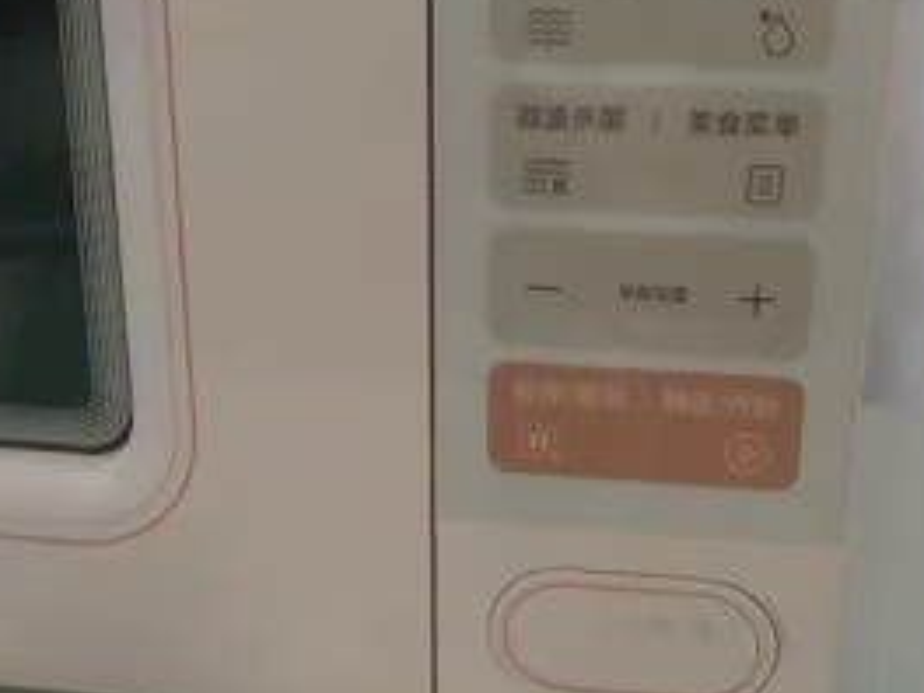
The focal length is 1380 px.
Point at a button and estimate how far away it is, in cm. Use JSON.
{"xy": [638, 638], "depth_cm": 27.6}
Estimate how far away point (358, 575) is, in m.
0.28
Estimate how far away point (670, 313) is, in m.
0.25
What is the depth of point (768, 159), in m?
0.24
